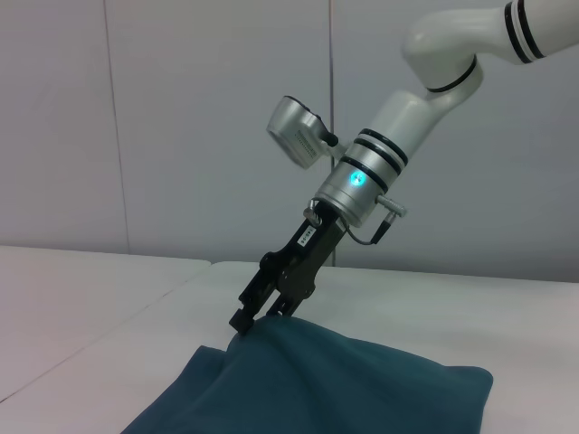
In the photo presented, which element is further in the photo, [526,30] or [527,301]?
[527,301]

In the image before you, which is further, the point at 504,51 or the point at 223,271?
the point at 223,271

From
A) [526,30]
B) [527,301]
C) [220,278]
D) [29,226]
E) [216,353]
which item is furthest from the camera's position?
[29,226]

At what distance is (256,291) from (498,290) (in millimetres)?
377

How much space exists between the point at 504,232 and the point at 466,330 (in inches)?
9.52

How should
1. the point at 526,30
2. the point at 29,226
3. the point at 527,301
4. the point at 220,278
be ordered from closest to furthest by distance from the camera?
1. the point at 526,30
2. the point at 527,301
3. the point at 220,278
4. the point at 29,226

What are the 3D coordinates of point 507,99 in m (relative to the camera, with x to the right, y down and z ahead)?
(0.303, -0.164, 0.751)

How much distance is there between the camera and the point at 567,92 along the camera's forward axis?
0.73 m

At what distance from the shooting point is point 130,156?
3.073 feet

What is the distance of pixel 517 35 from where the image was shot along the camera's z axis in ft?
1.46

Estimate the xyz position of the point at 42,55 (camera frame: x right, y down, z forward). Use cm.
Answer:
(-40.5, -27.8, 93.8)

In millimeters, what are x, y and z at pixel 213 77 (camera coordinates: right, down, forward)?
(-110, -224, 862)

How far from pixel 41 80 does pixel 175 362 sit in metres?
0.62

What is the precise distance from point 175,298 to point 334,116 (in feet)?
1.16

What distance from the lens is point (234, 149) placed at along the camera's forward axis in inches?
34.66

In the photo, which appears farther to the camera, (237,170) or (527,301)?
(237,170)

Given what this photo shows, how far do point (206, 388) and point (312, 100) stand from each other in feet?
1.58

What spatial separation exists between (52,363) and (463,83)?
0.49 metres

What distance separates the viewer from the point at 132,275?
0.86 meters

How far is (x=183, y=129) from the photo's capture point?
89.8 centimetres

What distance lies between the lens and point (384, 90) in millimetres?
793

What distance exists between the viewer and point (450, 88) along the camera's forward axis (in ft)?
1.68

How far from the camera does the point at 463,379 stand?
48.0 centimetres
